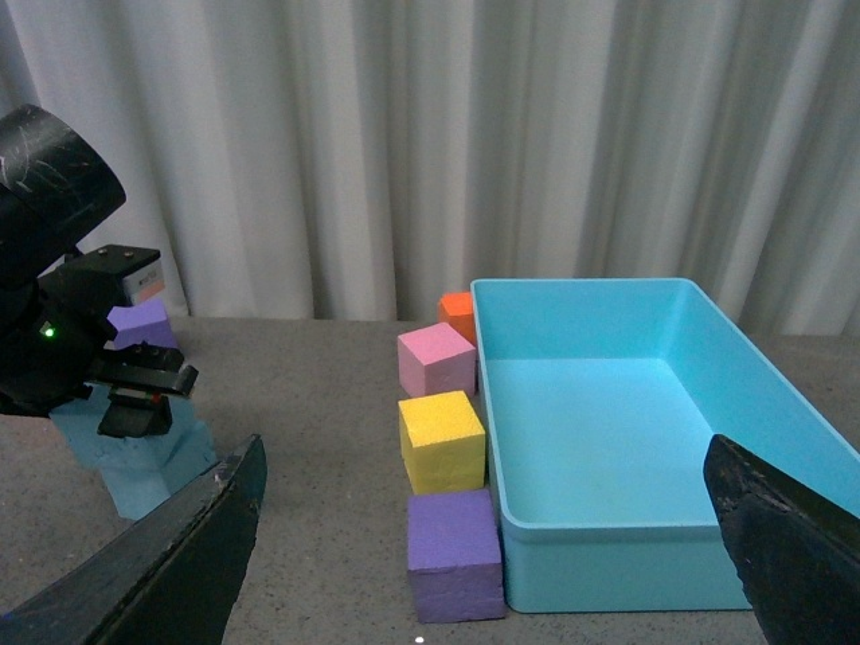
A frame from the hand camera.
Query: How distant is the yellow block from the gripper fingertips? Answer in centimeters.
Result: 32.7 cm.
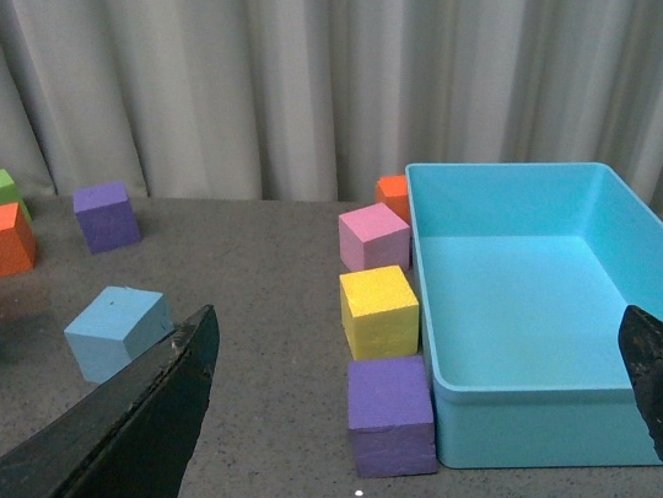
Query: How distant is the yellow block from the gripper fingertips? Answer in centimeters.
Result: 32.9 cm.
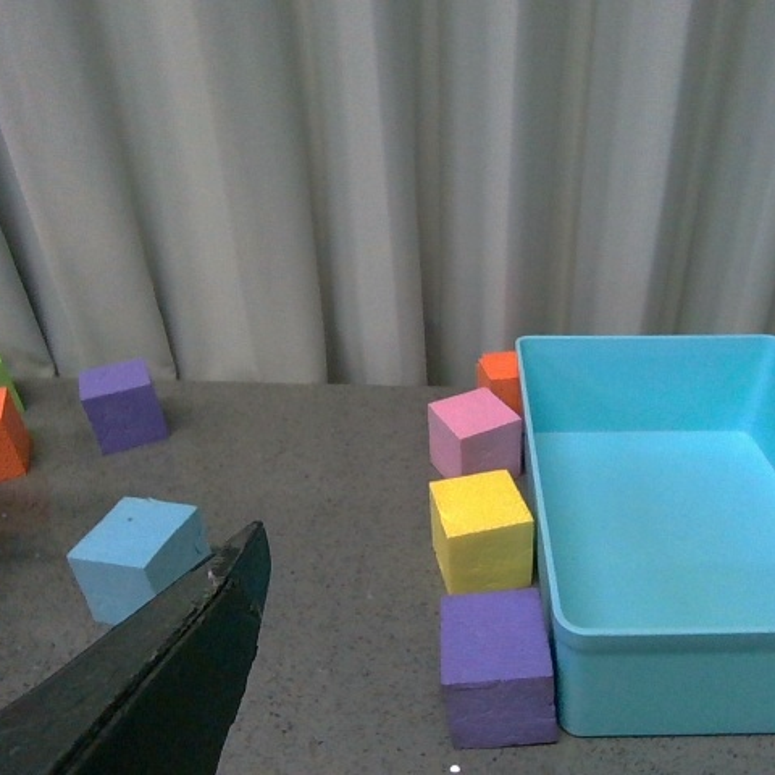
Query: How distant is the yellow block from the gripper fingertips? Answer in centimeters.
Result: 32.8 cm.
